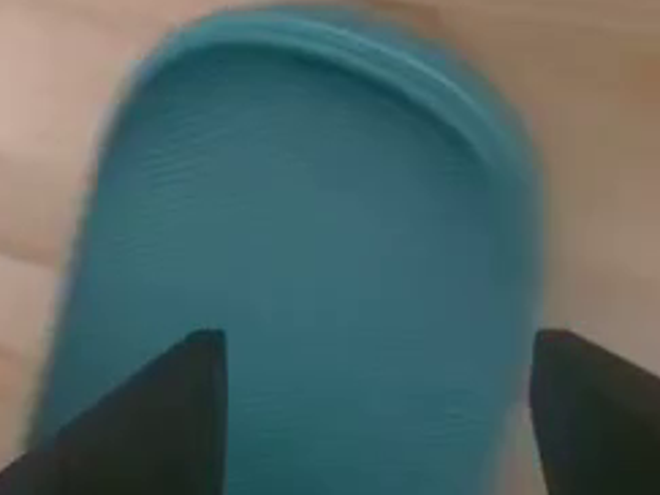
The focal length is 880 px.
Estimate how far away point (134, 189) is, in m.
0.17
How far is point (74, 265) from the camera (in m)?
0.18
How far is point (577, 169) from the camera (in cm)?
15.2
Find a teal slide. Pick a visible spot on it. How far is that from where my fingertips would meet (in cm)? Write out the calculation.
Where the fingertips would meet: at (393, 357), depth ~ 10.9 cm
Teal slide: at (310, 205), depth ~ 15.9 cm
Ahead = object depth - fingertip depth = 15.9 - 10.9 = 5.0 cm
Right of the fingertips ~ -1.0 cm
Down from the fingertips ~ -1.9 cm
Total distance = sqrt(ahead**2 + right**2 + down**2) = sqrt(5.0**2 + (-1.0)**2 + (-1.9)**2) = 5.4 cm
